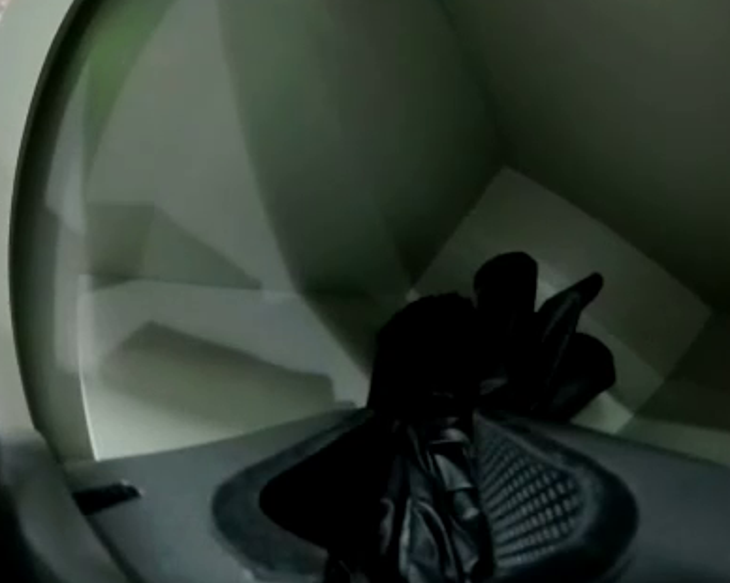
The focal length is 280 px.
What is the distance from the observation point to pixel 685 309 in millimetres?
178

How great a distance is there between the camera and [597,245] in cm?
23.7

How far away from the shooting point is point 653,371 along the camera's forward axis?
0.654 feet

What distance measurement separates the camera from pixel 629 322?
0.22m

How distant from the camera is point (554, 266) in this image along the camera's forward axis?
0.27 meters

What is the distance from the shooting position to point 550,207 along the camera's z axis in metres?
0.26

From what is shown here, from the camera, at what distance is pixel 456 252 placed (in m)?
0.32

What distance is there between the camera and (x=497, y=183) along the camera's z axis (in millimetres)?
294

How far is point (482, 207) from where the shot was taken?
30.5cm
